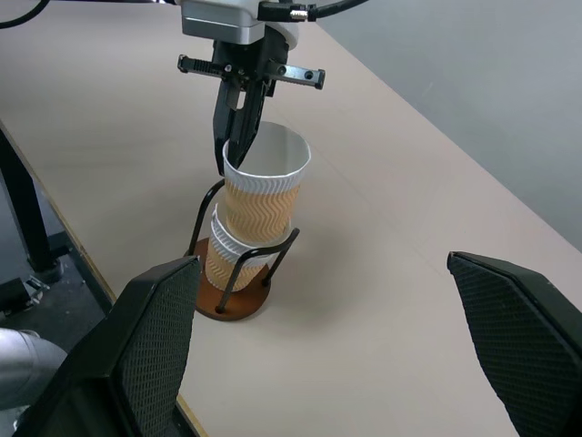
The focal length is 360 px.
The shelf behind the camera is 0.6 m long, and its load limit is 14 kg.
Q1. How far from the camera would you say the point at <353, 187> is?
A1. 57.6 centimetres.

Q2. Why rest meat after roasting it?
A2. Resting helps the meat keep its juices when it is cut.

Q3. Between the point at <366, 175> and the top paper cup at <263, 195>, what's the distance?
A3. 37.1 centimetres.

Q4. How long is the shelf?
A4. The shelf is 0.6 m long.

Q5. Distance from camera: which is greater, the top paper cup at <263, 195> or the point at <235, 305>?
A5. The point at <235, 305>.

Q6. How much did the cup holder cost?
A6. Can't tell from the photo.

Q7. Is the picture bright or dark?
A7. Fairly bright, with soft light.

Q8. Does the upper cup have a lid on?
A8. No, its top is open.

